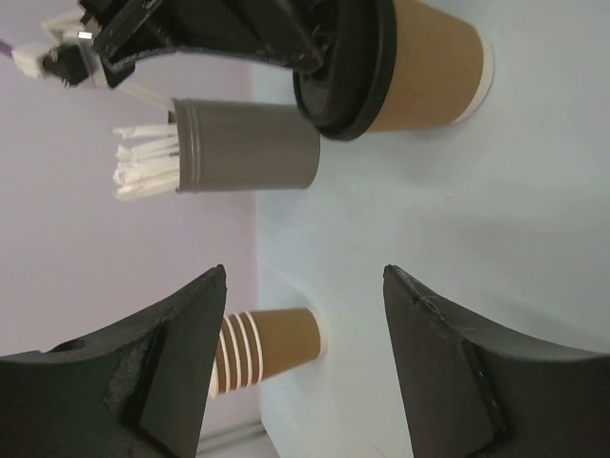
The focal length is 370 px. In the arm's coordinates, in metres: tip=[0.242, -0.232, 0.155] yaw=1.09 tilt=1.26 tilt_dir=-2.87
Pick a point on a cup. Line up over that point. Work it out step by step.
Cup: at (429, 72)
Where the gripper would land: (533, 249)
Offset right in the image ~ -0.027 m
Offset up in the image ~ 0.097 m
Image right, in the arm's axes = (cos(yaw), sin(yaw)) = (cos(1.09), sin(1.09)) = (0.462, 0.887)
Image up, in the arm's axes = (-sin(yaw), cos(yaw)) = (-0.887, 0.462)
Move = offset right * image right + offset up * image up = -0.027 * (0.462, 0.887) + 0.097 * (-0.887, 0.462) = (-0.099, 0.021) m
Goal = tip + move = (0.242, -0.232) + (-0.099, 0.021) = (0.143, -0.211) m
Distance to move = sqrt((-0.099)**2 + 0.021**2) = 0.101 m
Lined up already (within 0.02 m)? 0.101 >= 0.02, so no
